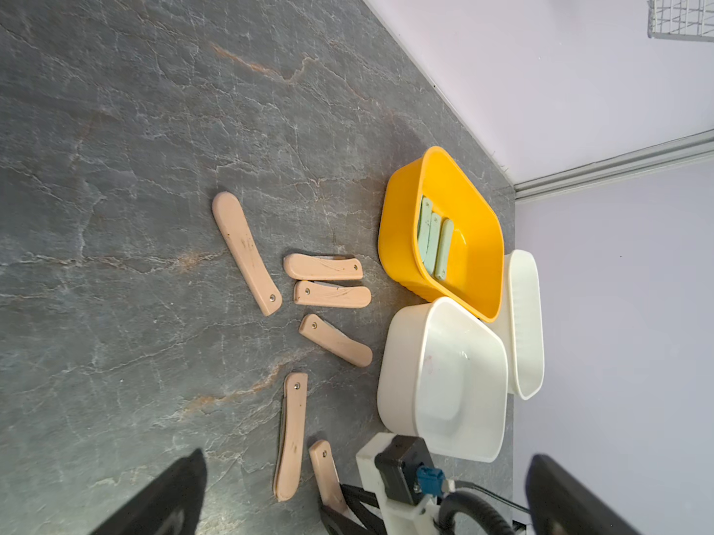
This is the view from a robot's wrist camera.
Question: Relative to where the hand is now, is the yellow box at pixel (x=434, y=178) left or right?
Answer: right

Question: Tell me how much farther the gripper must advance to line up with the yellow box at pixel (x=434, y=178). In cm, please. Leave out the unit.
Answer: 39.5

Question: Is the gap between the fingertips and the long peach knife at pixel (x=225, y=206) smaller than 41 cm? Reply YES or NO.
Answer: YES.

